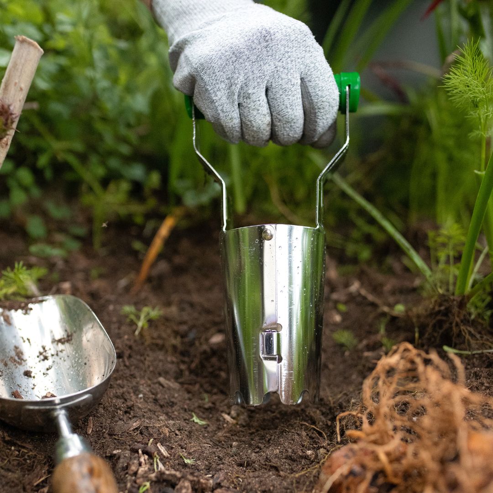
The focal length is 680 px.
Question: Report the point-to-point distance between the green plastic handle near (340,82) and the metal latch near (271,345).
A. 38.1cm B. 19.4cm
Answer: B.

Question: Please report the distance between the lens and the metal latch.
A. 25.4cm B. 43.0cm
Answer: B.

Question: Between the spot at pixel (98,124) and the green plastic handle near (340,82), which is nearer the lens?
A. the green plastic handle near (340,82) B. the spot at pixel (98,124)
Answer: A.

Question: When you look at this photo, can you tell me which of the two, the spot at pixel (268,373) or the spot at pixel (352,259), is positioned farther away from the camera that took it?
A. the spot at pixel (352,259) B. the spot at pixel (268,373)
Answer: A.

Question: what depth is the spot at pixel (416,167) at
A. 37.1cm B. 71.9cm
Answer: B.

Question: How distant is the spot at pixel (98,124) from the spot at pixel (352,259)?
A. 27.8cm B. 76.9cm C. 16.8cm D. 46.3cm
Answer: A.

